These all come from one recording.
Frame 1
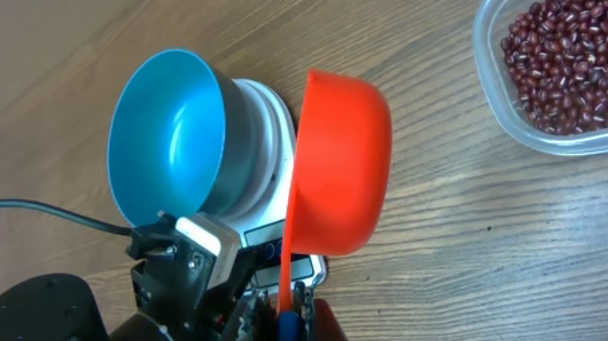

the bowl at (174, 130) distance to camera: 18 inches
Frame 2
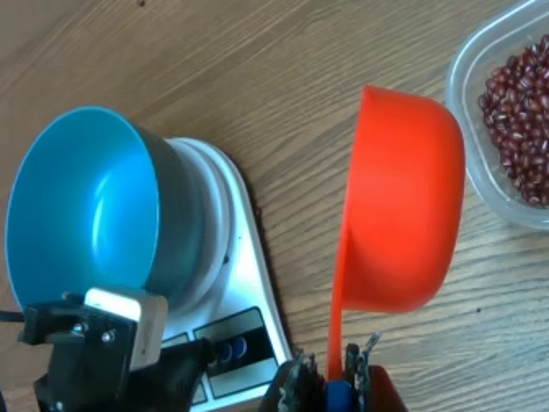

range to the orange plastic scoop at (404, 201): 4 inches
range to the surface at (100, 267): 18 inches
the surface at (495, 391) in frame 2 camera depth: 12 inches
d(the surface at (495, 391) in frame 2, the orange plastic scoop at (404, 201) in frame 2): 10 inches
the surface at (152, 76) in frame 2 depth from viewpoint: 20 inches
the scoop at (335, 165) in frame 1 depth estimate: 5 inches
